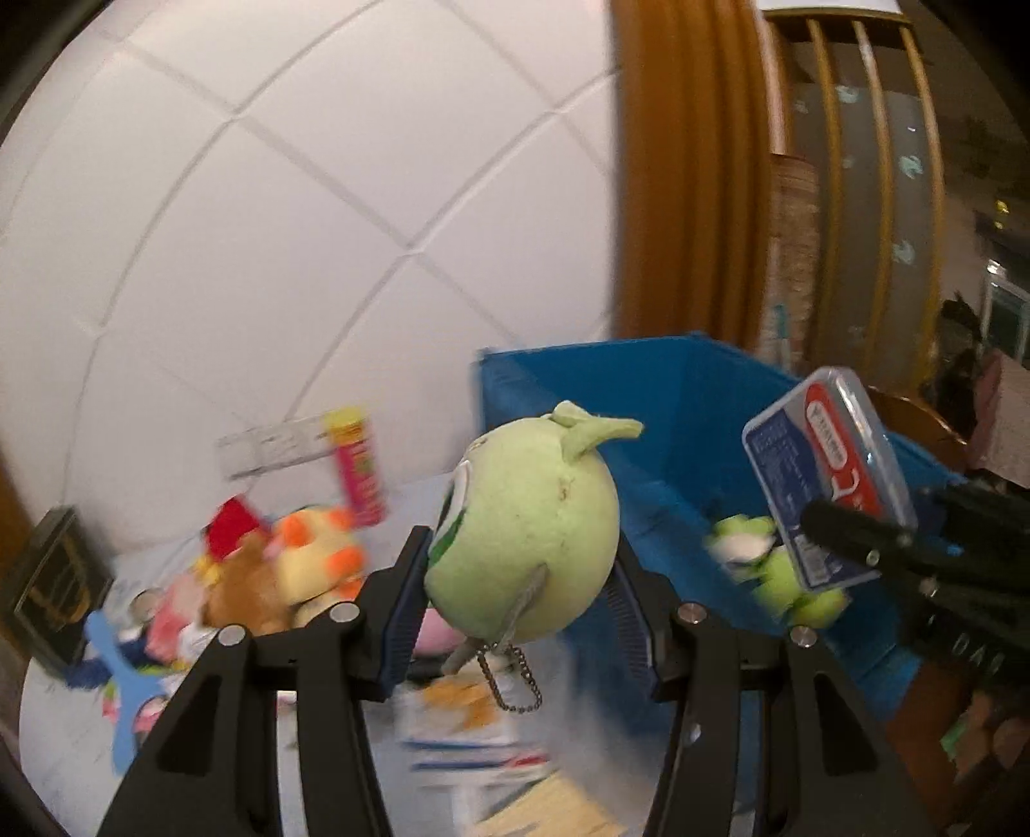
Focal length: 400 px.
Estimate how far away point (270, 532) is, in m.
0.527
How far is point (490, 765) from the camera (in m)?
0.293
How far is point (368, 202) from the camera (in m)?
0.540
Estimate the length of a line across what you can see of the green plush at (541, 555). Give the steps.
Physical span ≈ 4.5 cm
Opposite edges: (437, 523), (608, 576)
Span in the image = √((608 - 437)² + (576 - 523)²) = 179 px
